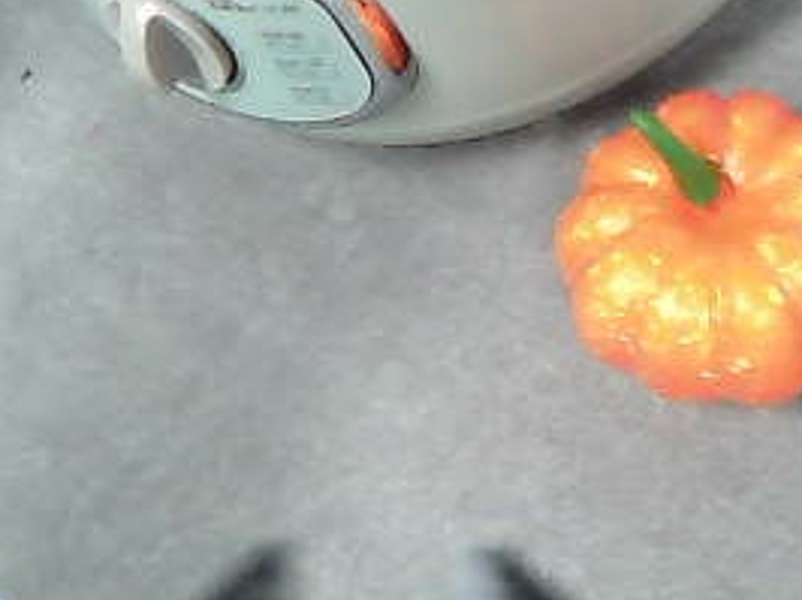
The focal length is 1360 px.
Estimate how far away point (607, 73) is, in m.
0.380
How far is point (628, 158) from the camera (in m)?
0.348
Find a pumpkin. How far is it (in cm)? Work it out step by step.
Location: (722, 245)
Edges: (658, 394), (793, 108)
Size in pixels = sqrt((793 - 658)^2 + (394 - 108)^2) = 316 px
True size: about 7.9 cm
Distance = focal length * true size / size in pixels = 1360 * 7.9 / 316 = 34.0 cm
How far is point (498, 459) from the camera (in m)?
0.383
